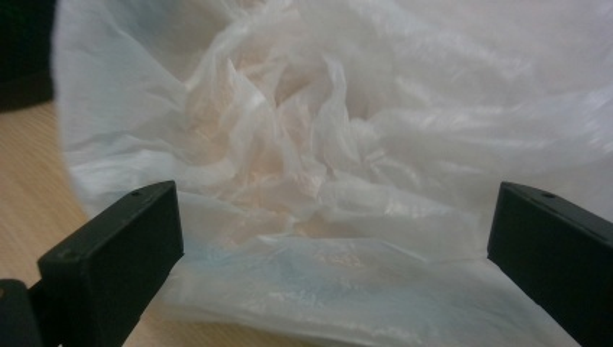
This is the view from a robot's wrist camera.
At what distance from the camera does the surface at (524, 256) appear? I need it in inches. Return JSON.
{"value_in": 3.1}
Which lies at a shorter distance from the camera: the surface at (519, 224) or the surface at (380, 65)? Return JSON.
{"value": "surface at (519, 224)"}
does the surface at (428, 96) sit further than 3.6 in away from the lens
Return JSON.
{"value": true}
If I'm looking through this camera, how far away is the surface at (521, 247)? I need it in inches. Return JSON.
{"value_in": 3.2}
